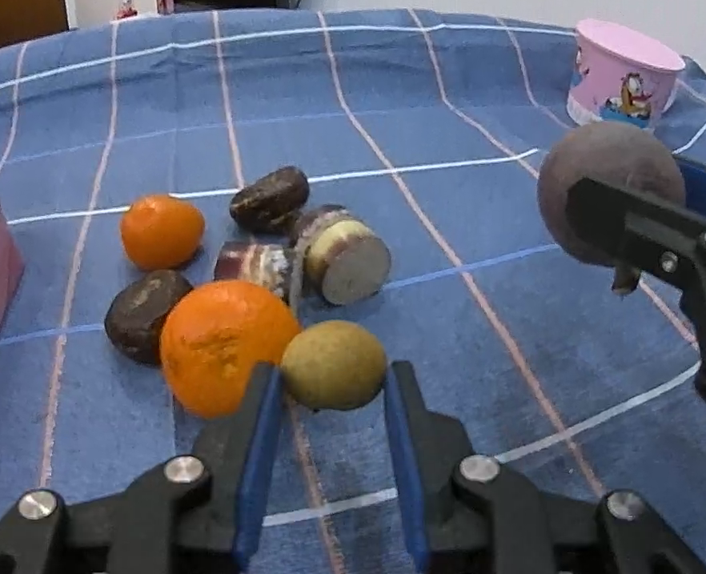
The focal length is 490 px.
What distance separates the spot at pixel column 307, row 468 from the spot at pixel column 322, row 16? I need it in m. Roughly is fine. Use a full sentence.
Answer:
The estimated distance from the spot at pixel column 322, row 16 to the spot at pixel column 307, row 468 is 0.36 m.
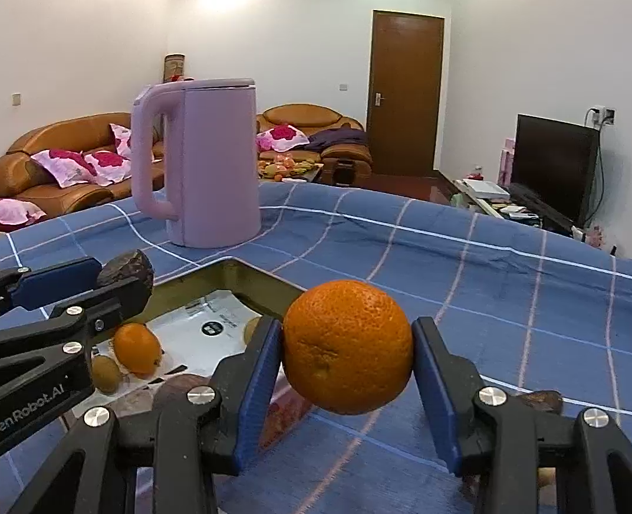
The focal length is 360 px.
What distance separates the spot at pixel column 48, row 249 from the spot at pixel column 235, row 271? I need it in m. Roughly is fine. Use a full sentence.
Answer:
The estimated distance from the spot at pixel column 235, row 271 to the spot at pixel column 48, row 249 is 0.28 m.
